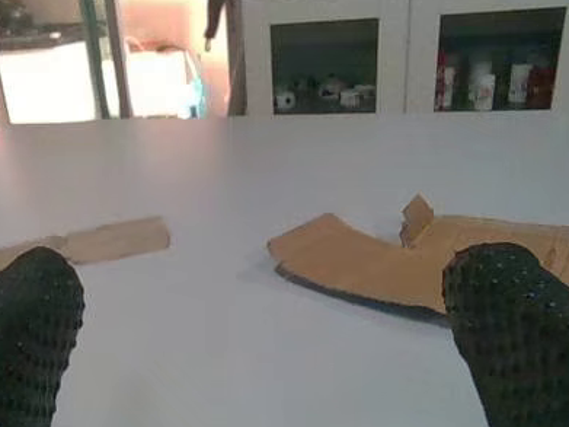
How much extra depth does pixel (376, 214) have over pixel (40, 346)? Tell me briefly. The depth offset of pixel (376, 214) relative to pixel (40, 346) is 40.4cm.
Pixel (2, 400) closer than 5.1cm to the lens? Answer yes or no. No
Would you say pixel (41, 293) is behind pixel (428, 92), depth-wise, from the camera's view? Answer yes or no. No
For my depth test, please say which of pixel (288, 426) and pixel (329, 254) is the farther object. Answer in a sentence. In this photo, of pixel (288, 426) and pixel (329, 254), the more distant one is pixel (329, 254).
